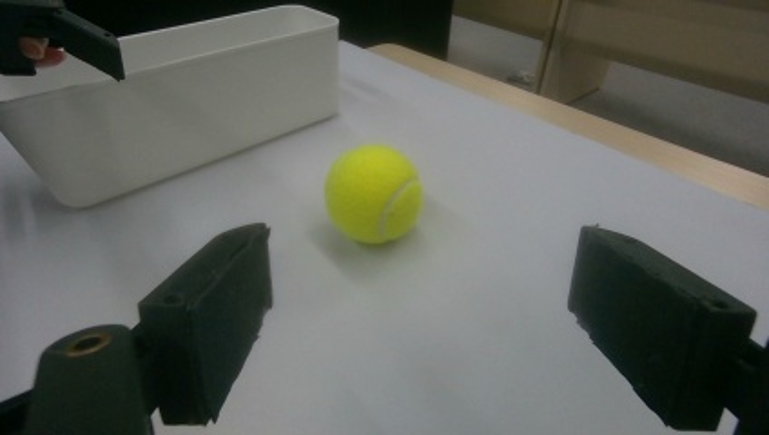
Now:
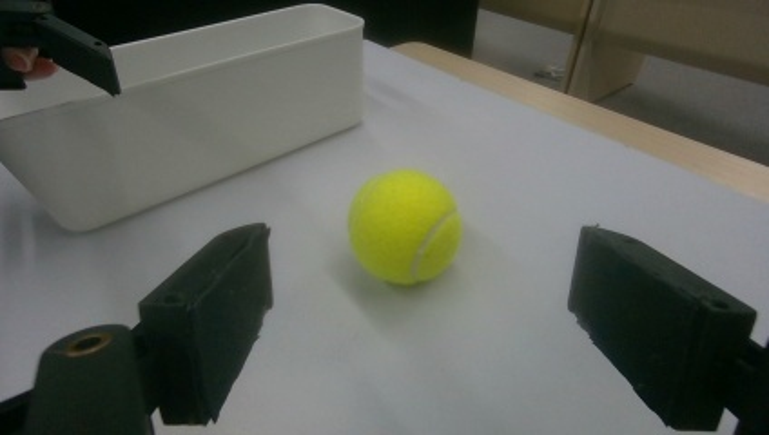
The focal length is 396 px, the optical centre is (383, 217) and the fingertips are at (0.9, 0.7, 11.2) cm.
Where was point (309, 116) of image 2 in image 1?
[289, 106]
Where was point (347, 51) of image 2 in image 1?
[324, 48]
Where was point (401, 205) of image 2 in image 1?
[370, 171]
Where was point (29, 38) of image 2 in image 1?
[44, 30]
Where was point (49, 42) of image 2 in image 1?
[63, 33]
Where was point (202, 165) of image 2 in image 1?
[193, 150]
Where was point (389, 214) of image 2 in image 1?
[359, 179]
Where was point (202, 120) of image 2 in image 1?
[194, 106]
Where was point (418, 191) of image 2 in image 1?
[384, 160]
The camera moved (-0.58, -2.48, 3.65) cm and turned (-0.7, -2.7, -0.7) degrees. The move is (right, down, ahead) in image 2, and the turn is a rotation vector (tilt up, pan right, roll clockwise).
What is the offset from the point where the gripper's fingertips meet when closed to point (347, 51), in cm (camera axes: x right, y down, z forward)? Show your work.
Match in image 1: (324, 48)
Lens distortion: small
Corrected for the turn = (324, 48) rotated by (0.7, 2.7, 0.7) degrees = (345, 43)
Shift in y = 43 - 51 = -8 px, too small to triangulate
Depth by eye ≈ 33.4 cm
Right of the camera = (x - centre x) × depth / focal length = (347 - 383) × 33.4 / 396 = -3.0 cm
Down from the camera = (y - centre y) × depth / focal length = (51 - 217) × 33.4 / 396 = -14.0 cm
Offset = (right, down, depth) - fingertips = (-3.0, -14.0, 33.4) - (0.9, 0.7, 11.2) = (-3.9, -14.7, 22.2) cm
Would the fingertips close on that exact spot? no
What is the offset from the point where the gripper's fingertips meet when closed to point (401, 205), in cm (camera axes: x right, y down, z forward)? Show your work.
Match in image 1: (370, 171)
Lens distortion: small
Corrected for the turn = (370, 171) rotated by (0.7, 2.7, 0.7) degrees = (389, 166)
Shift in y = 166 - 205 = -39 px
Pixels from centre = 166 - 217 = -51 px
Depth = (focal length × move down - pixels from centre × move ahead) / shift = (396 × (-2.48) - (-51) × 3.65) / (-39) = (-982.08 - (-186.15)) / (-39) = -795.93 / (-39) = 20.4 cm
Right of the camera = (x - centre x) × depth / focal length = (401 - 383) × 20.4 / 396 = 0.9 cm
Down from the camera = (y - centre y) × depth / focal length = (205 - 217) × 20.4 / 396 = -0.6 cm
Offset = (right, down, depth) - fingertips = (0.9, -0.6, 20.4) - (0.9, 0.7, 11.2) = (0.0, -1.3, 9.2) cm
Would the fingertips close on that exact spot? no
